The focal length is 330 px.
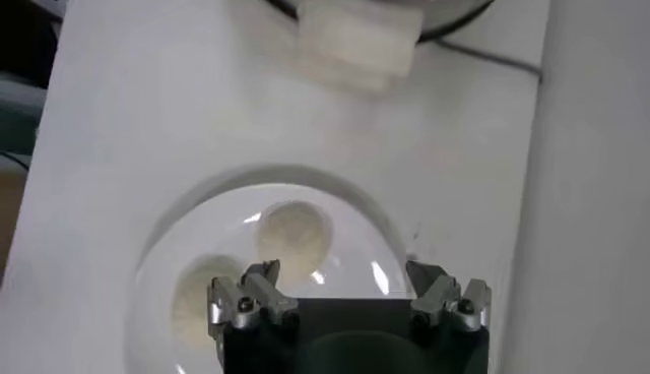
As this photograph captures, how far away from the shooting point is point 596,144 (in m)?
0.407

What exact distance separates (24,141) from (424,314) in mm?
1051

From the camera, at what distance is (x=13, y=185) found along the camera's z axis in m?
0.847

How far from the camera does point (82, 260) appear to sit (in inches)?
13.98

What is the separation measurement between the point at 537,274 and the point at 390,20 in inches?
15.55

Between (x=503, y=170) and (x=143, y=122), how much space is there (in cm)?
45.8

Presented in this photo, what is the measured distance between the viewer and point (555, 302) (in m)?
0.413

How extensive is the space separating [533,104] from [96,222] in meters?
0.574

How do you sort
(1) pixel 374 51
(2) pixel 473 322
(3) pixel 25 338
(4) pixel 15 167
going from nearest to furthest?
(2) pixel 473 322 < (1) pixel 374 51 < (3) pixel 25 338 < (4) pixel 15 167

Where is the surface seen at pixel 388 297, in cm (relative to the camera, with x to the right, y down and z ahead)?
(7.4, 13.4, 41.0)

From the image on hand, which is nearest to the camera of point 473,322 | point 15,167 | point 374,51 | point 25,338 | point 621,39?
point 473,322

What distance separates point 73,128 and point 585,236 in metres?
0.598

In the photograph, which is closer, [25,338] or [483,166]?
[25,338]

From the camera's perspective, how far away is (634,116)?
385mm

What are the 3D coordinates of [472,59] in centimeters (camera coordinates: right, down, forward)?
(19.7, -17.6, 45.1)

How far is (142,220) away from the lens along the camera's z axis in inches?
14.49

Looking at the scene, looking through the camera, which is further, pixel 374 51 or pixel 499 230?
pixel 499 230

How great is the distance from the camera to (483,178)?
0.449m

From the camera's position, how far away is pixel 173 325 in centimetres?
36.0

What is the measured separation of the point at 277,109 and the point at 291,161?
2.54 inches

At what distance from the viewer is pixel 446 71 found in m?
0.443

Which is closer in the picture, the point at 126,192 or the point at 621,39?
the point at 126,192

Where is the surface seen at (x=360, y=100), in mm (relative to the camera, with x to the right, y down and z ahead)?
(39, -111, 420)
